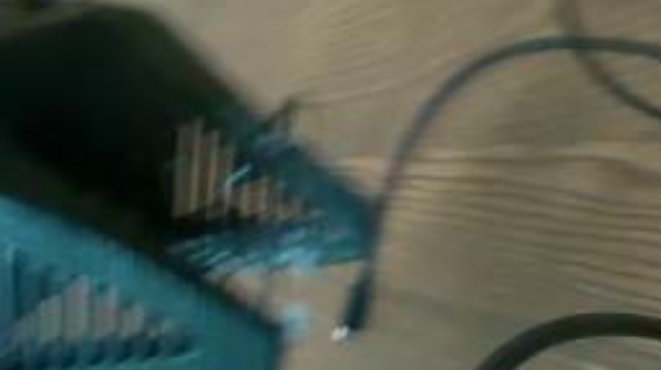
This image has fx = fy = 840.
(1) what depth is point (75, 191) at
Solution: 0.144 m
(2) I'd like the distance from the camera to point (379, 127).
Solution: 0.496 m
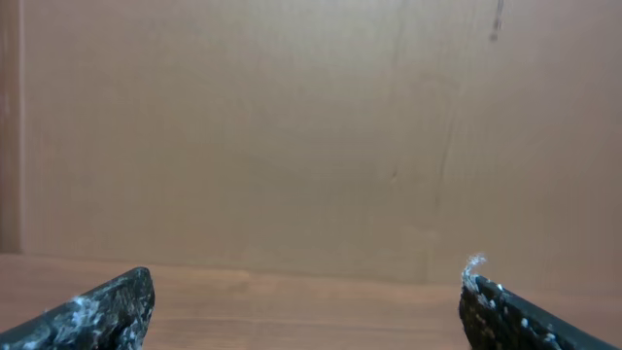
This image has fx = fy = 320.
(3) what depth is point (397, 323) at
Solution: 0.521 m
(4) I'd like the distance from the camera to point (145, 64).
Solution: 0.580 m
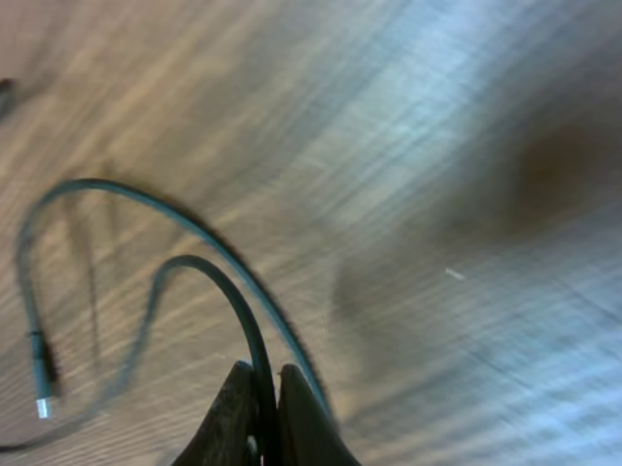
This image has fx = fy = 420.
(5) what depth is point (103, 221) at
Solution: 0.171 m
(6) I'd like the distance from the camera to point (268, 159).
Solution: 0.131 m
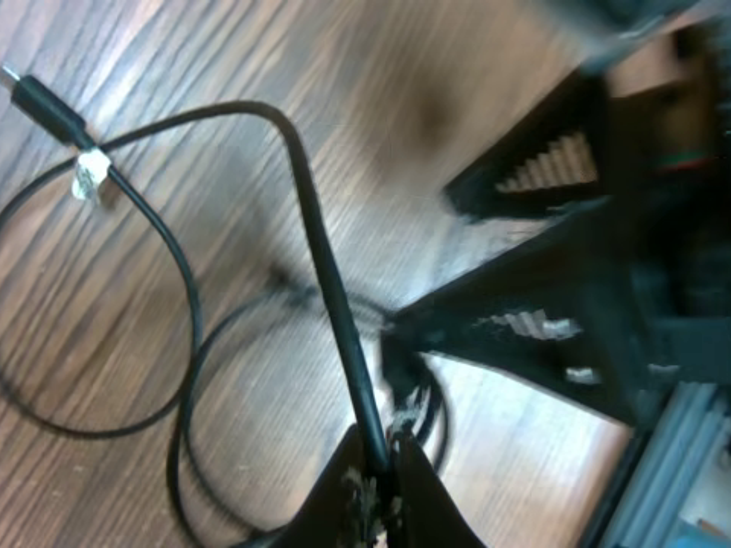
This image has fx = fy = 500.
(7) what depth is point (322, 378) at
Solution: 0.248 m
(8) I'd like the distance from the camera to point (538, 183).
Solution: 0.193 m
